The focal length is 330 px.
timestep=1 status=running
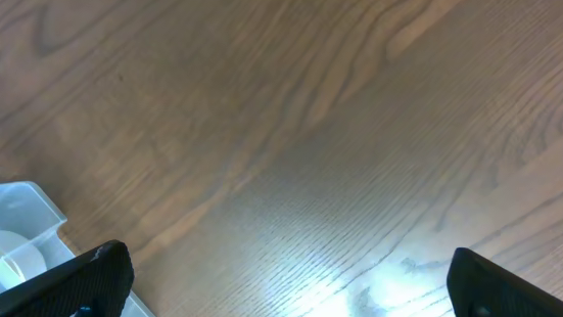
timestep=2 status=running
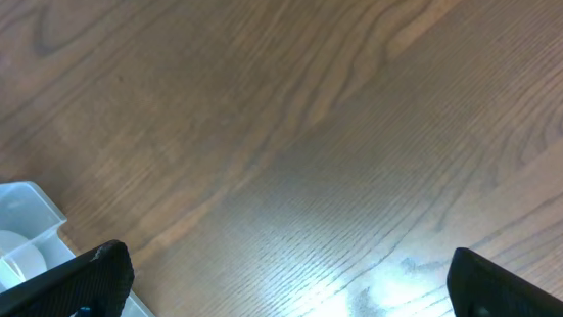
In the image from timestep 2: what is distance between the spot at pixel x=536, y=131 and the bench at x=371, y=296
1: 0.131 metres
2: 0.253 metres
2: 0.253 metres

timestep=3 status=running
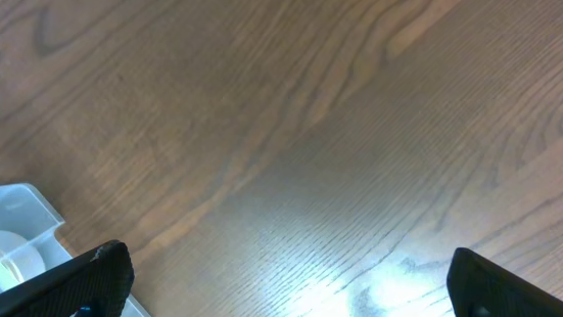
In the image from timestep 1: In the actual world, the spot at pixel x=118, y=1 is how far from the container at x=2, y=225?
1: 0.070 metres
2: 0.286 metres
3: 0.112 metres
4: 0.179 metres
2: 0.286 metres

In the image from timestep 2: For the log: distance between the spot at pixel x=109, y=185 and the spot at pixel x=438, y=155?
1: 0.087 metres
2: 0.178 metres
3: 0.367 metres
3: 0.367 metres

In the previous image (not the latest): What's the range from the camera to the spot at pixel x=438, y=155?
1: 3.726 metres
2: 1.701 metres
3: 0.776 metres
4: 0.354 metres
4: 0.354 metres

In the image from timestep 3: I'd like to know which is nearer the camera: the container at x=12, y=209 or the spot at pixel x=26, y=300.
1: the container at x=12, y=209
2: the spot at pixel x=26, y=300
2: the spot at pixel x=26, y=300

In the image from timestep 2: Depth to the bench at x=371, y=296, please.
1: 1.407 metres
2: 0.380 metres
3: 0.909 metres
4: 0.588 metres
2: 0.380 metres

